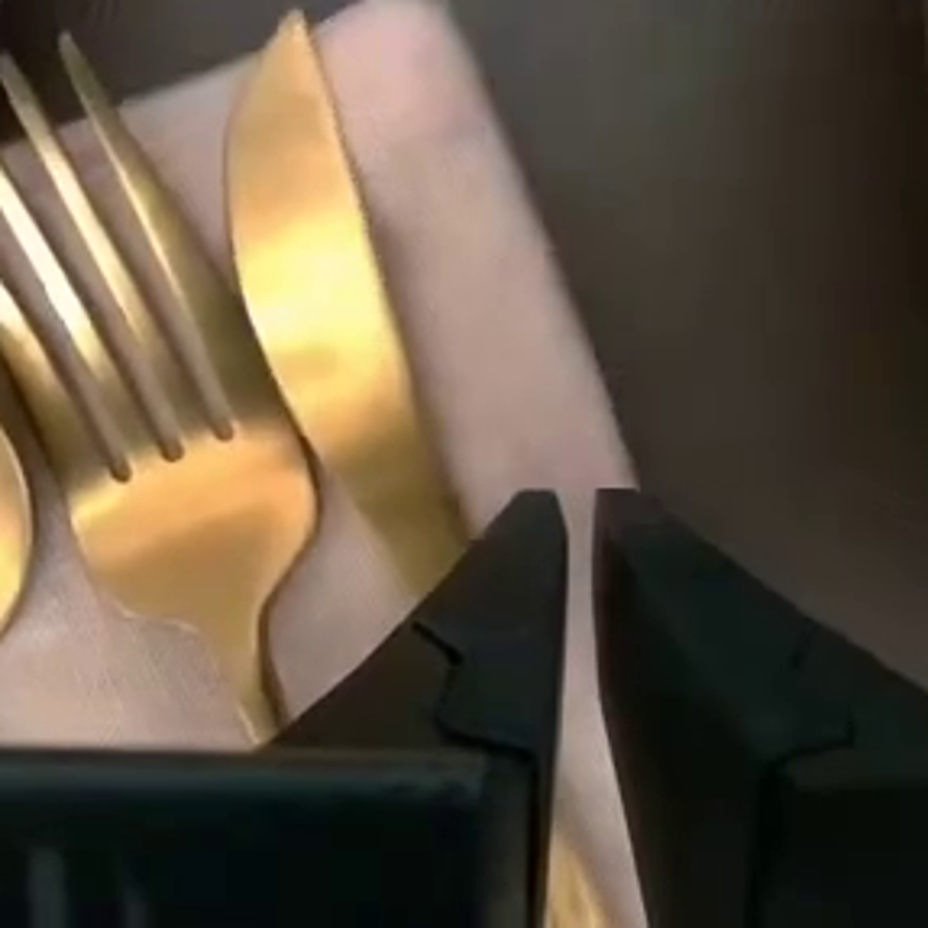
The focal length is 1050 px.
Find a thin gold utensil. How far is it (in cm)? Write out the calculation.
Location: (150, 392)
Endpoints: (41, 439), (253, 341)
Span in the image = sqrt((253 - 41)^2 + (439 - 341)^2) = 234 px
Physical span ≈ 2.6 cm
Distance from the camera = focal length * physical span / span in the image = 1050 * 2.6 / 234 = 11.7 cm
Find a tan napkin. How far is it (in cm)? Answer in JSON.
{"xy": [92, 680], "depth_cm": 11.6}
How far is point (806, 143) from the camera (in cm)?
12.3
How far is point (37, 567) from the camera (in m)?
0.114
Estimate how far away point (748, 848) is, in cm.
6.2
